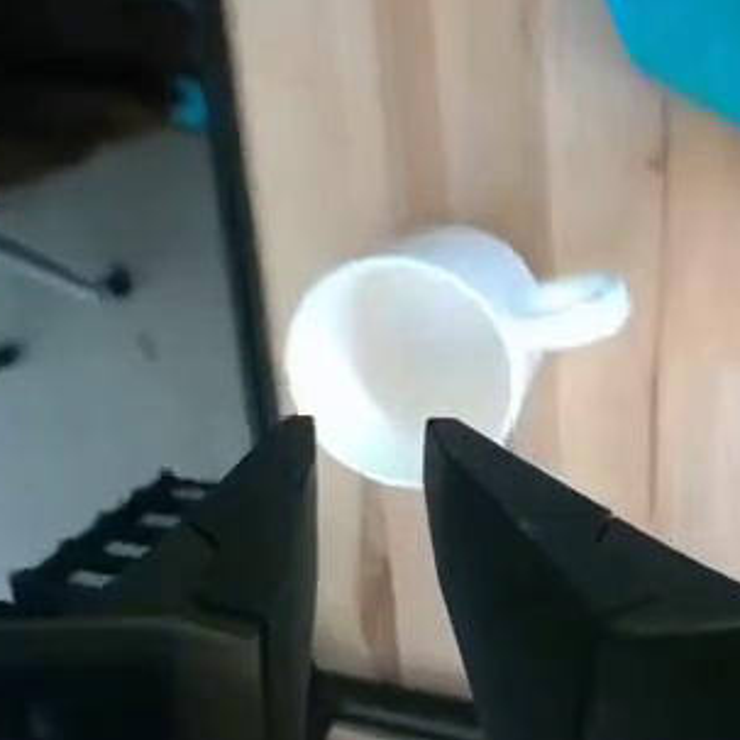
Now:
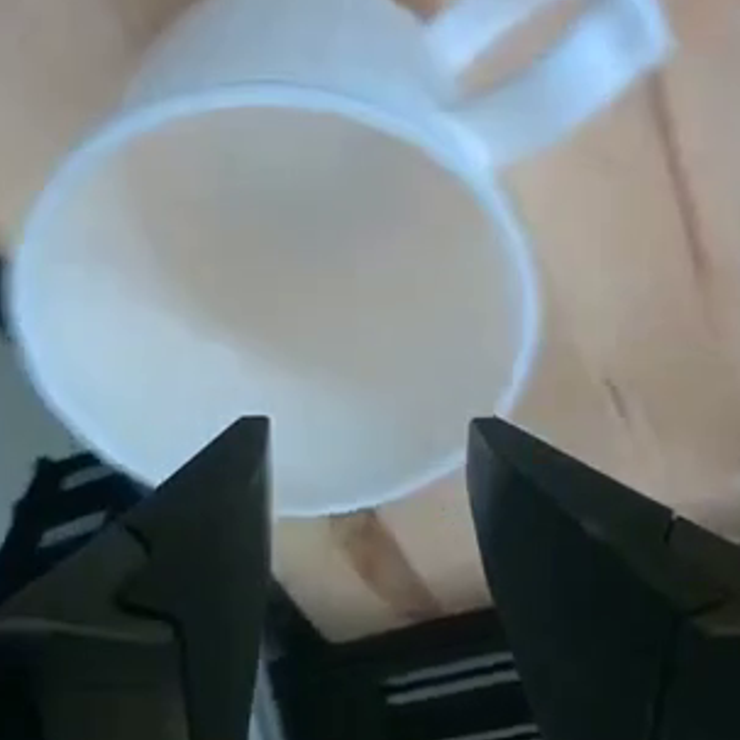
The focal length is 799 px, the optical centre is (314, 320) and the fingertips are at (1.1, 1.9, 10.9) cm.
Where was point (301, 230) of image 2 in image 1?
[436, 361]
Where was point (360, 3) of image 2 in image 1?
[510, 259]
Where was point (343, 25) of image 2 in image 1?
[497, 265]
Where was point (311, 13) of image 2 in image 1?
[485, 254]
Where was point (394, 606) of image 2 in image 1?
[371, 657]
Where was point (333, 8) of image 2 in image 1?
[497, 256]
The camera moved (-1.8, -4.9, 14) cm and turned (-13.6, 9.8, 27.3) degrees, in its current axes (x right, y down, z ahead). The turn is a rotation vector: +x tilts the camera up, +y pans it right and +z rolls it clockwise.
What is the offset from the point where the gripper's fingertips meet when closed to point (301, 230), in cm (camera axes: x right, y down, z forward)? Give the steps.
Same point in image 1: (436, 361)
Lens distortion: small
With the camera's turn undone = (436, 361) rotated by (13.6, -9.8, -27.3) degrees = (264, 148)
Parallax in y = 148 − 230 = -82 px
Pixels from centre = 148 − 320 = -172 px
Depth = (focal length × move down − pixels from centre × move ahead) / parallax = (799 × (-4.9) − (-172) × 14) / (-82) = (-3915.1 − (-2408)) / (-82) = -1507.1 / (-82) = 18.4 cm
Right of the camera = (x − centre x) × depth / focal length = (301 − 314) × 18.4 / 799 = -0.3 cm
Down from the camera = (y − centre y) × depth / focal length = (230 − 320) × 18.4 / 799 = -2.1 cm
From the fingertips = (right, down, depth) − fingertips = (-0.3, -2.1, 18.4) − (1.1, 1.9, 10.9) = (-1.4, -4.0, 7.5) cm
Between the fingers? no
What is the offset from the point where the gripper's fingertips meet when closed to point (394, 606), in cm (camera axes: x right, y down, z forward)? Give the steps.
Same point in image 1: (371, 657)
Lens distortion: small
With the camera's turn undone = (371, 657) rotated by (13.6, -9.8, -27.3) degrees = (334, 427)
Parallax in y = 427 − 606 = -179 px
Pixels from centre = 427 − 320 = 107 px
Depth = (focal length × move down − pixels from centre × move ahead) / parallax = (799 × (-4.9) − 107 × 14) / (-179) = (-3915.1 − 1498) / (-179) = -5413.1 / (-179) = 30.2 cm
Right of the camera = (x − centre x) × depth / focal length = (394 − 314) × 30.2 / 799 = 3.0 cm
Down from the camera = (y − centre y) × depth / focal length = (606 − 320) × 30.2 / 799 = 10.8 cm
From the fingertips = (right, down, depth) − fingertips = (3.0, 10.8, 30.2) − (1.1, 1.9, 10.9) = (1.9, 8.9, 19.3) cm
Between the fingers? no
